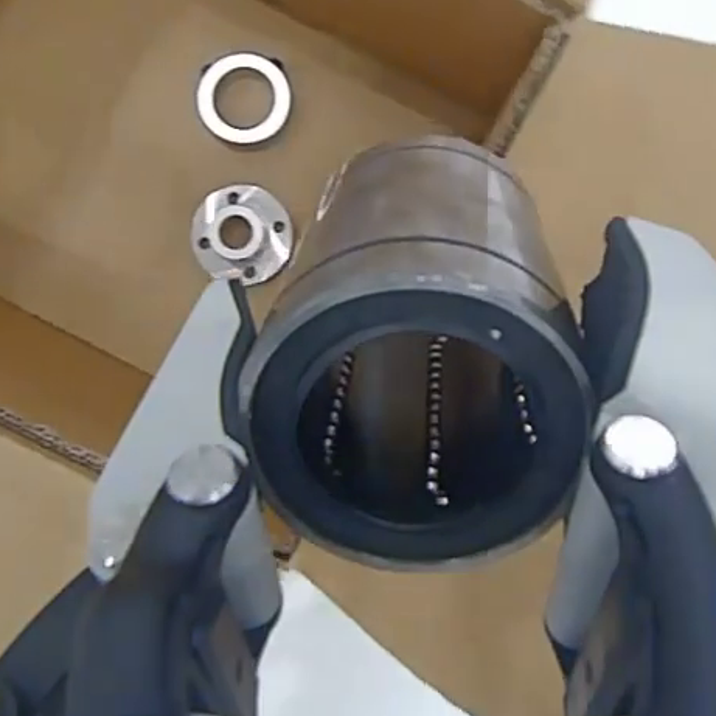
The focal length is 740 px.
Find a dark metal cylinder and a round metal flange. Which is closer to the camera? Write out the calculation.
Dark metal cylinder: at (418, 403), depth ~ 11.3 cm
Round metal flange: at (218, 72), depth ~ 40.9 cm
Comparison: 11.3 < 40.9
Answer: dark metal cylinder
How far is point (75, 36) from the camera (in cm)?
41.4
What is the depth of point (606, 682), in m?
0.077
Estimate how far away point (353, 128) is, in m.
0.425
